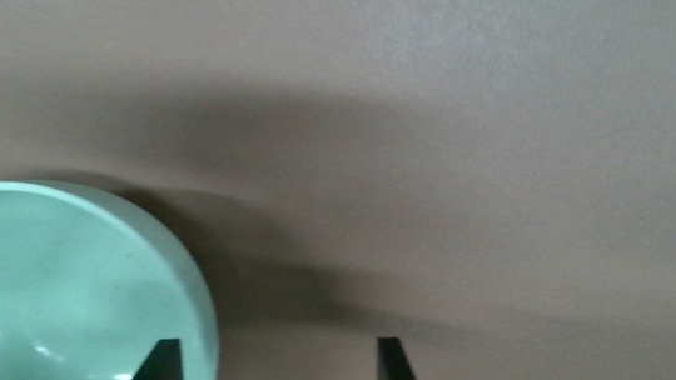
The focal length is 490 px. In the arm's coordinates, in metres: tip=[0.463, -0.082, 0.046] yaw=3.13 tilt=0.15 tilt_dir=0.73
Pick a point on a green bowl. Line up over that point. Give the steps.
Green bowl: at (21, 304)
Where the gripper would land: (299, 289)
Gap right in the picture ≈ -0.130 m
Gap up in the picture ≈ -0.010 m
Picture right, in the arm's axes = (cos(yaw), sin(yaw)) = (cos(3.13), sin(3.13)) = (-1.000, 0.012)
Picture up, in the arm's axes = (-sin(yaw), cos(yaw)) = (-0.012, -1.000)
Move = gap right * picture right + gap up * picture up = -0.130 * (-1.000, 0.012) + (-0.010) * (-0.012, -1.000) = (0.130, 0.008) m
New position = tip + move = (0.463, -0.082) + (0.130, 0.008) = (0.593, -0.074) m
Length of the move = sqrt(0.130^2 + 0.008^2) = 0.130 m
Lined up already (within 0.02 m)? 0.130 >= 0.02, so no
